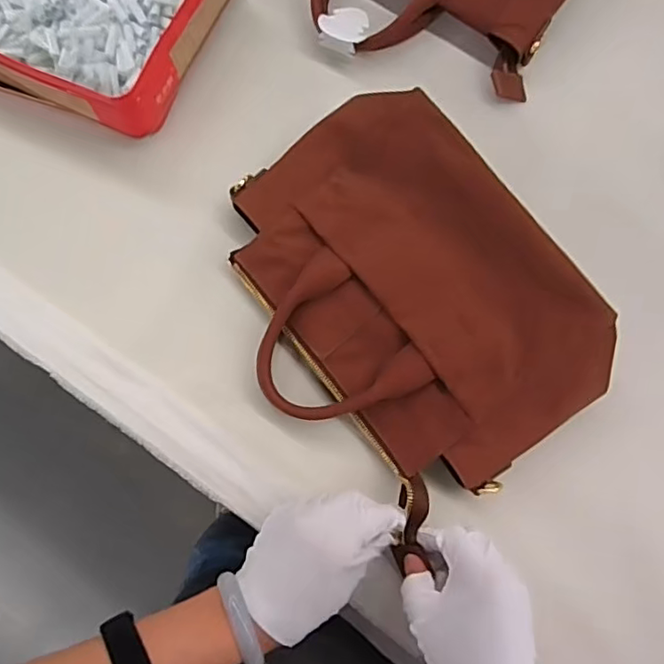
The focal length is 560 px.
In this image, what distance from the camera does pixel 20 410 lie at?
1.403 m

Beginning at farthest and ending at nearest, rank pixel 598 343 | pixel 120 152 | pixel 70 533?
pixel 70 533 → pixel 120 152 → pixel 598 343

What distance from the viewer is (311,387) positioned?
0.469 m

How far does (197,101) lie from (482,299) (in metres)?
0.335

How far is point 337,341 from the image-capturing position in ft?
1.494

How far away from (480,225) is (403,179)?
70 millimetres

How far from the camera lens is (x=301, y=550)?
0.359 meters

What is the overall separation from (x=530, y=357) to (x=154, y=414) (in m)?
0.305

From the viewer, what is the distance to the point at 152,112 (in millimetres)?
494

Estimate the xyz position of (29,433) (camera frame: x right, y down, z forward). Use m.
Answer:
(-0.798, 0.271, 1.430)

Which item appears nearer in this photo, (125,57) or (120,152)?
(125,57)

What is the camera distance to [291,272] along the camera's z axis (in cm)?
47.0

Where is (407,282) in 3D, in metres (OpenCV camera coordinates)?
(0.058, -0.037, 0.448)

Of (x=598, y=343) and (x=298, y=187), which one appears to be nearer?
(x=598, y=343)

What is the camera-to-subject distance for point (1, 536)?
1434 mm

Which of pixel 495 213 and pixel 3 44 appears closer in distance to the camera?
pixel 495 213

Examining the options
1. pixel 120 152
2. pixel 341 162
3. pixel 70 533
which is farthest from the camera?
pixel 70 533

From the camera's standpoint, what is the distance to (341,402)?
0.445 meters

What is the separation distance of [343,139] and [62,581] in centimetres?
155.5

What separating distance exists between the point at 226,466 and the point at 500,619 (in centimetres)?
23.0

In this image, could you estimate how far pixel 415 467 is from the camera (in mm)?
434

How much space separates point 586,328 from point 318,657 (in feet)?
1.108

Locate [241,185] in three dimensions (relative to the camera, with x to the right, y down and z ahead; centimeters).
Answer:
(-7.9, -12.3, 48.1)
